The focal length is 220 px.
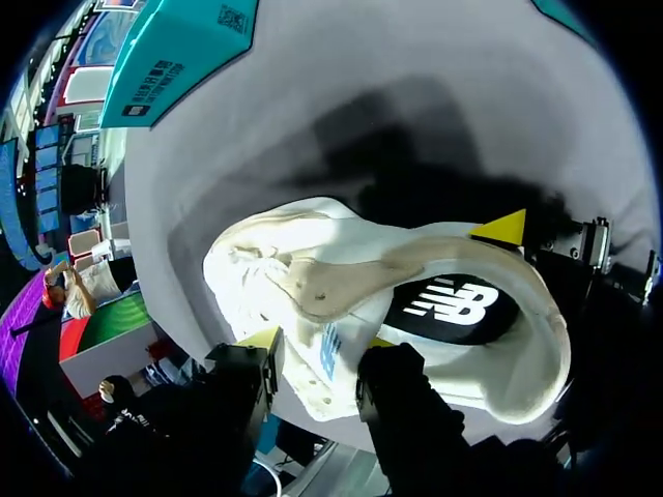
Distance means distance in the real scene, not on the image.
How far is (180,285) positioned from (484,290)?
0.47m

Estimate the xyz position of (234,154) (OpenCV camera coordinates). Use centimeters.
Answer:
(-10.2, -10.6, 22.0)

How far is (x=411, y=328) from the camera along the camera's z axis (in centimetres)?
13.1

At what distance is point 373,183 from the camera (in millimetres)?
161

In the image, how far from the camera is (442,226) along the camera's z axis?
0.441 ft

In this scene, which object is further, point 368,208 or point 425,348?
point 368,208

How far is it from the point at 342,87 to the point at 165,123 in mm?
376

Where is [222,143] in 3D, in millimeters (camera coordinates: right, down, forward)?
(-124, -128, 226)

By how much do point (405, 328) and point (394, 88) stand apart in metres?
0.18

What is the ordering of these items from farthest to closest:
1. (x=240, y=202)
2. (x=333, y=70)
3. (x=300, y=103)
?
(x=240, y=202) > (x=300, y=103) > (x=333, y=70)

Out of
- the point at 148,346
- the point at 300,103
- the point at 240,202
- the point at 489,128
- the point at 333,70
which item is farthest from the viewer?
the point at 148,346

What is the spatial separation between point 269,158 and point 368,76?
122 mm

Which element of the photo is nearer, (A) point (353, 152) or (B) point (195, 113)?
(A) point (353, 152)

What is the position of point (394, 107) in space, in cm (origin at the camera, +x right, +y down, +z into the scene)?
(5.4, -10.7, 13.6)

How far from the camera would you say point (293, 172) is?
7.52 inches

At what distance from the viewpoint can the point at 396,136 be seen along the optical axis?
0.468 feet

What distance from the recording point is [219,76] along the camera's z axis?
0.21 meters

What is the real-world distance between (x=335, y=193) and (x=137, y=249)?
714 millimetres

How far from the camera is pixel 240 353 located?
0.270ft

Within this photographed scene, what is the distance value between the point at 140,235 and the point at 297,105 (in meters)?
0.61

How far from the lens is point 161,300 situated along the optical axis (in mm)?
484

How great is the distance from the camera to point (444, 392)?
0.285ft

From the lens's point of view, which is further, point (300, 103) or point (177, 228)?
point (177, 228)
